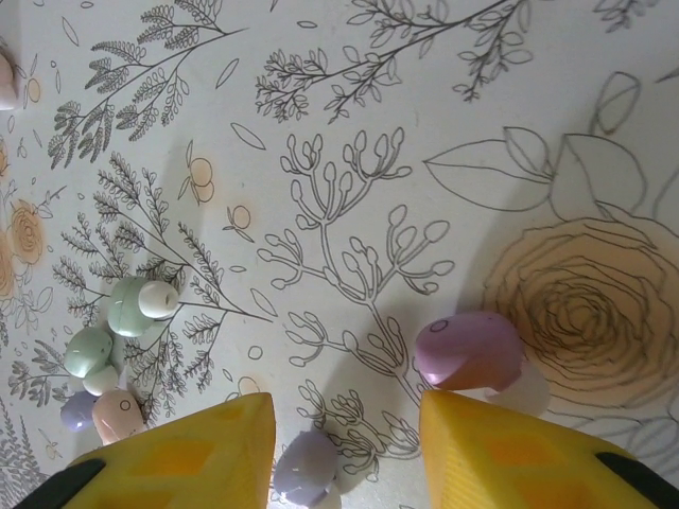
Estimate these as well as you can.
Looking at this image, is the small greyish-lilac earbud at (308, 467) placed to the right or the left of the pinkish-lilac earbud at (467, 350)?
left
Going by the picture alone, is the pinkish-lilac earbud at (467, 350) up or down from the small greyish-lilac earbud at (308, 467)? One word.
up
